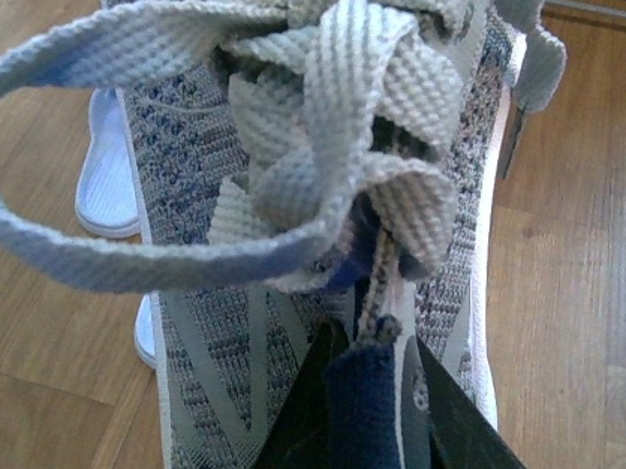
From the look of it, the point at (175, 300) is 0.103 m from the camera.
In the comparison between the point at (578, 155) and the point at (301, 322), the closer to the camera is the point at (301, 322).
Looking through the camera, the point at (113, 396) is about 0.484 m away.
The picture puts the point at (2, 271) at a depth of 0.551 m.
The estimated depth of the point at (517, 366) from the camera is 0.511 m.
From the lens, the point at (417, 102) is about 0.065 m away.
